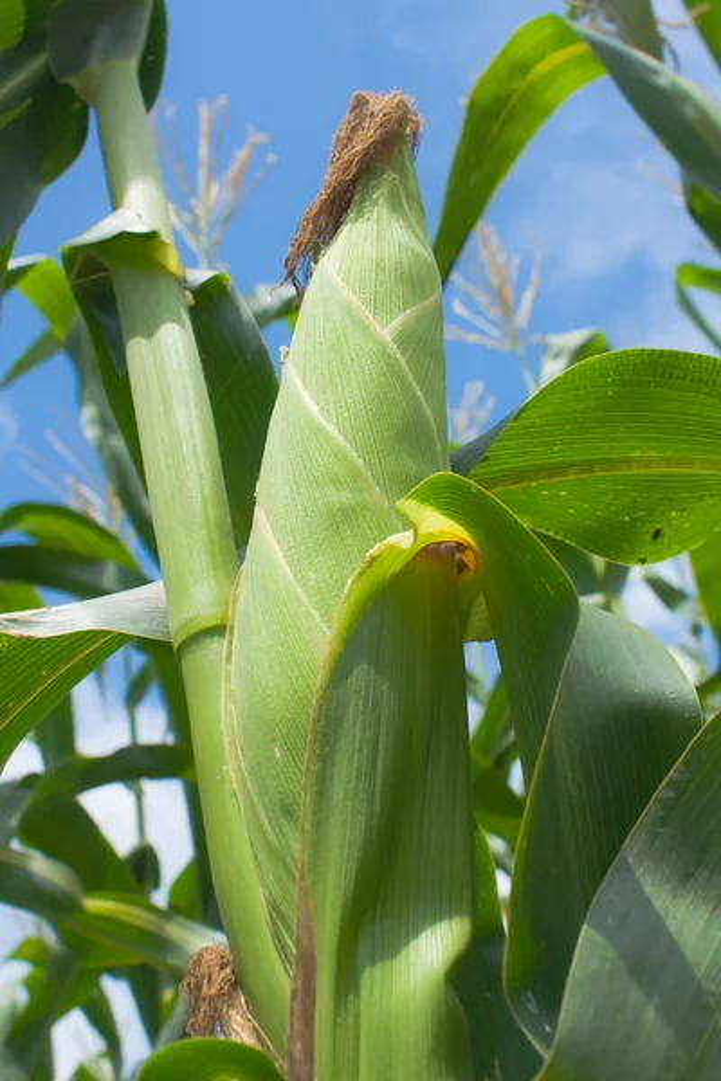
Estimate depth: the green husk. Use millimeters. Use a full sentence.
The picture puts the green husk at a depth of 523 mm.
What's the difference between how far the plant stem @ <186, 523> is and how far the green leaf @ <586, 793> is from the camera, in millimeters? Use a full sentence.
The additional distance from the camera to the plant stem @ <186, 523>, beyond the green leaf @ <586, 793>, is 85 mm.
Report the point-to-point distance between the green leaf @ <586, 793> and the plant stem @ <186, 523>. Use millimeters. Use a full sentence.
The segment joining the green leaf @ <586, 793> and the plant stem @ <186, 523> has a length of 162 mm.
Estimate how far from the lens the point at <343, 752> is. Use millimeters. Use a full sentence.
The point at <343, 752> appears at a camera distance of 488 mm.
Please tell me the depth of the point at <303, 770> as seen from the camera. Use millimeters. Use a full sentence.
The point at <303, 770> is at a depth of 497 mm.
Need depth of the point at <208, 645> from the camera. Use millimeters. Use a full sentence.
The camera's distance to the point at <208, 645> comes out to 552 mm.
